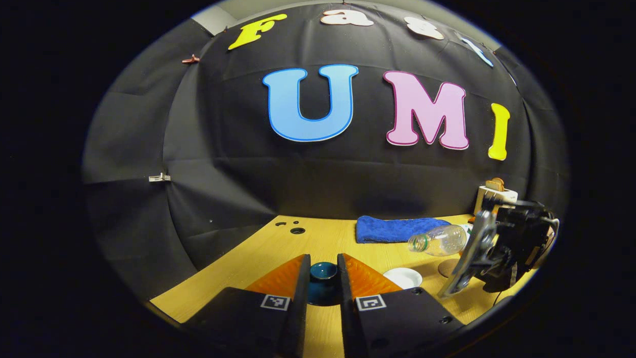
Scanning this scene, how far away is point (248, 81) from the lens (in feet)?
1.57

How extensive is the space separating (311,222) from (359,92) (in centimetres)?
56.2

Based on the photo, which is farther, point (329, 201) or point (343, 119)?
point (329, 201)

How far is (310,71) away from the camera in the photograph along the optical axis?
441mm

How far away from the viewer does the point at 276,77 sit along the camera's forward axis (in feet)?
1.50

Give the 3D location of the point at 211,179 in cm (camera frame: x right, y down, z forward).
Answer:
(-46.6, 0.2, 61.3)

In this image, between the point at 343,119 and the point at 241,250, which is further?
the point at 343,119

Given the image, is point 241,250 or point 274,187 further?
point 274,187

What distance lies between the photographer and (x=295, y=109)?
0.48m

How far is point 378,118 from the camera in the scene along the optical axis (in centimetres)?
46.0

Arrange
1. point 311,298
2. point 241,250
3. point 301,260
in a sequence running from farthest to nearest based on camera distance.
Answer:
point 241,250, point 301,260, point 311,298

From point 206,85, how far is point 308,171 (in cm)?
64.7

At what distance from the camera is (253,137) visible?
55.1cm

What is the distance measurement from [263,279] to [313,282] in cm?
3.9

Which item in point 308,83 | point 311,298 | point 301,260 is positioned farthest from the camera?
point 308,83

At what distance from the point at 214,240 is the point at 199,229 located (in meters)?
0.10

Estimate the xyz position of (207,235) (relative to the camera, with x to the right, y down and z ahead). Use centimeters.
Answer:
(-51.5, 29.4, 59.3)

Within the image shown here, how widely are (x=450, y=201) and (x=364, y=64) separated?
26.50 inches

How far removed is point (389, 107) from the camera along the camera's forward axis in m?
0.44

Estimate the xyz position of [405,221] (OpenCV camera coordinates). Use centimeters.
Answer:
(33.7, 18.6, 55.3)

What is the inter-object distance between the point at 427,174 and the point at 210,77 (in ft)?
3.27

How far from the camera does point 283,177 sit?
1.974 feet

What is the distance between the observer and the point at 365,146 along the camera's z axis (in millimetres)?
500
